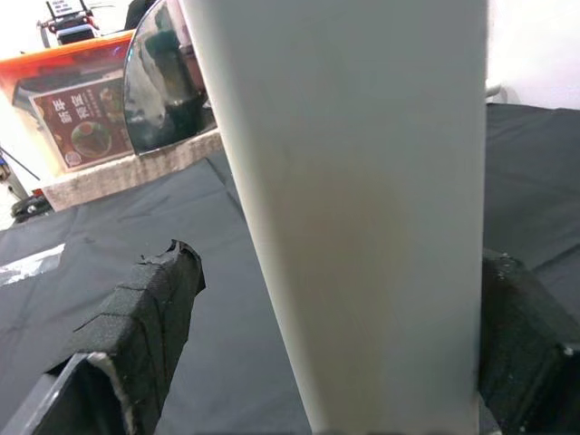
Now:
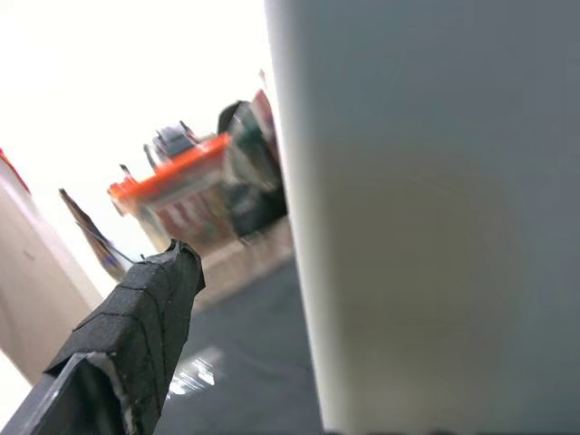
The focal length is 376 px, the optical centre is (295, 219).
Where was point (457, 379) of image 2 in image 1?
out of view
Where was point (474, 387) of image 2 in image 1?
out of view
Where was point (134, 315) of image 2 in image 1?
on the gripper
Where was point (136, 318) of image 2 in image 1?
on the gripper
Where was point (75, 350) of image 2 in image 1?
on the gripper
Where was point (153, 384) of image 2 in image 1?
on the gripper
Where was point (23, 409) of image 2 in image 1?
on the gripper
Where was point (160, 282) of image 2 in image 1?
on the gripper
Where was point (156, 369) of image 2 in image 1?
on the gripper
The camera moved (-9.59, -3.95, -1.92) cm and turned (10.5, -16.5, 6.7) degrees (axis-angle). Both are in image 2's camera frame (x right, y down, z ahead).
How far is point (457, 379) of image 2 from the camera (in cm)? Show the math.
Match in image 1: out of view, so can't triangulate
Estimated depth ≈ 6.1 cm
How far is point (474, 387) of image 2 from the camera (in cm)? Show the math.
Match in image 1: out of view, so can't triangulate
Estimated depth ≈ 6.1 cm
